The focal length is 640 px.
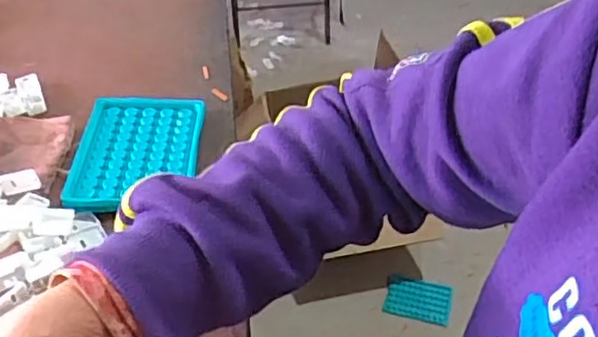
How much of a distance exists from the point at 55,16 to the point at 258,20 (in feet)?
4.74

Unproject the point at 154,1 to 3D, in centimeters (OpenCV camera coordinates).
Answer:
(-16.8, -19.5, 74.4)

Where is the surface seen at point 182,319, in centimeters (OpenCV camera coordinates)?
(-5.7, 7.4, 31.2)

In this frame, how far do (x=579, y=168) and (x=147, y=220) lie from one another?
0.20m

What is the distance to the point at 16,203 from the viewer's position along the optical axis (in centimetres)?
47.0

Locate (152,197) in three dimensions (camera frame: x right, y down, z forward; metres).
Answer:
(-0.074, 0.015, 0.324)

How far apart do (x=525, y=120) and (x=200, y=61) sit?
0.43m

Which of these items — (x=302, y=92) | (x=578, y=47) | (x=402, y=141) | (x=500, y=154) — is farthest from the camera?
(x=302, y=92)

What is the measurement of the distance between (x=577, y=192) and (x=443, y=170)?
0.08 metres

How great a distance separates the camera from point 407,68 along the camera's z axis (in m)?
0.37

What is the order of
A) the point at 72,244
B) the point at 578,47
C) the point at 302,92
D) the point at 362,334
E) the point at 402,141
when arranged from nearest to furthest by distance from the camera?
the point at 578,47
the point at 402,141
the point at 72,244
the point at 362,334
the point at 302,92

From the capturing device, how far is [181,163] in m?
0.53

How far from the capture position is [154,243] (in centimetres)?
30.1

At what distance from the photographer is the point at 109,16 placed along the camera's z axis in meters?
0.72

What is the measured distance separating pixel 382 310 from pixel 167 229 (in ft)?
3.41

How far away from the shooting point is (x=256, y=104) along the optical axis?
5.069ft

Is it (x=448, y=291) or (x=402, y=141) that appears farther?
(x=448, y=291)

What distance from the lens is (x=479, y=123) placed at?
31.2 cm

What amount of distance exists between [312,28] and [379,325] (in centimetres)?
122.4

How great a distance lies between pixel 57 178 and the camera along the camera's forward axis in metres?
0.53

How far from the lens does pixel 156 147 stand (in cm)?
53.8

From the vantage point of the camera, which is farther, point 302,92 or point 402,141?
point 302,92

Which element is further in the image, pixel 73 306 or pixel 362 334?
pixel 362 334
